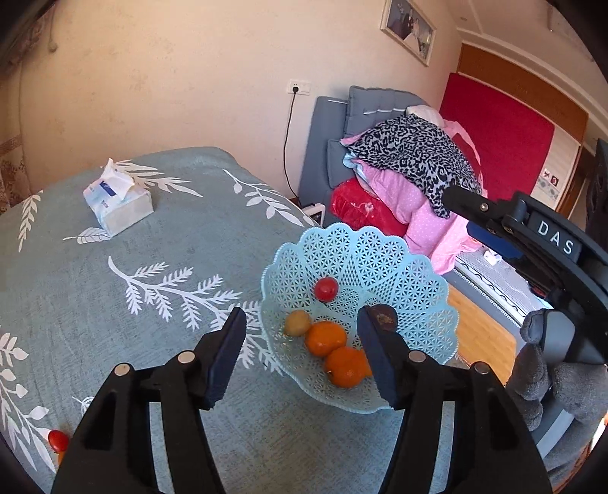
**Determine whether the spot at 239,300 is located at a distance greater than 20 inches from the camera.**
No.

**Range to the spot at 163,72?**
~26.5 inches.

**For the spot at 214,337 and the spot at 155,139, which is farther from the camera?**
The spot at 155,139.

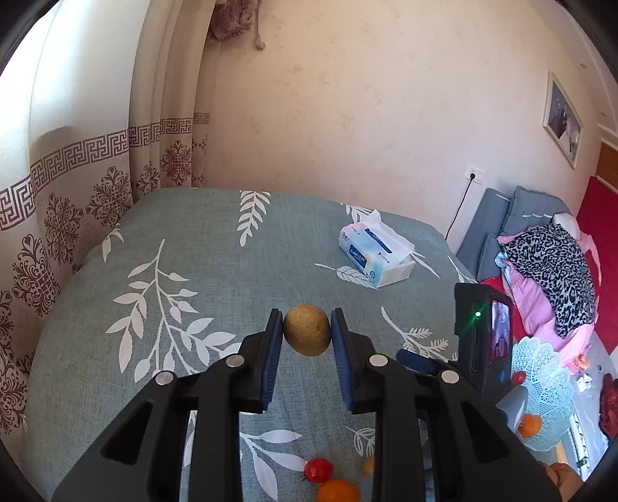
**Determine whether the spot at 271,428 is located at a distance greater than 18 inches from the camera.**
No.

**Range to the spot at 469,274?**
~19.4 inches.

**For the spot at 292,420 and the spot at 214,280, which is farther from the camera?**
The spot at 214,280.

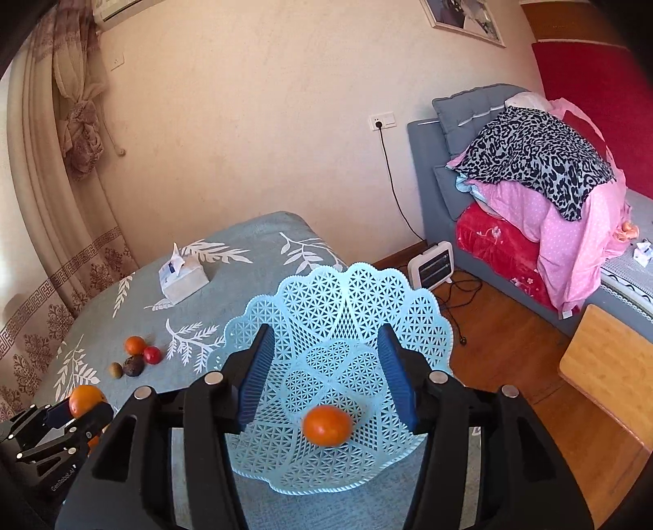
**Determine whether the spot at 228,186 is located at a distance greater than 20 inches from the camera.**
Yes.

**Range to the spot at 237,183?**
~45.3 inches.

**For the spot at 331,246 and the spot at 486,330, which is farther from the camera?**
The spot at 331,246.

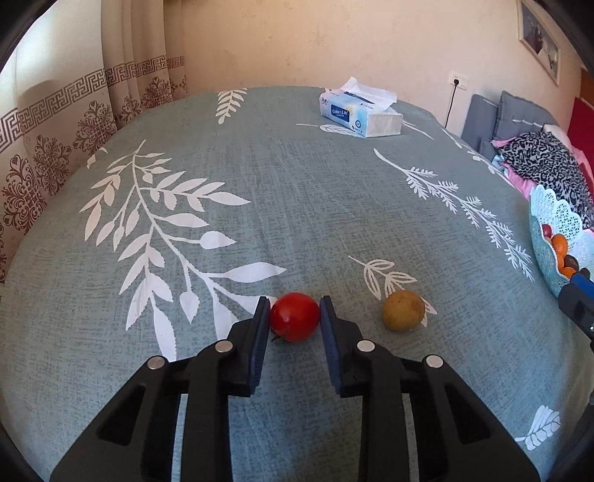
**Determine whether the spot at 434,277 is located at a distance greater than 3 inches from the camera.**
Yes.

**Range to the spot at 457,111?**
~40.6 inches.

**For the spot at 453,344 and the spot at 375,246, which is farther from the camera?**
The spot at 375,246.

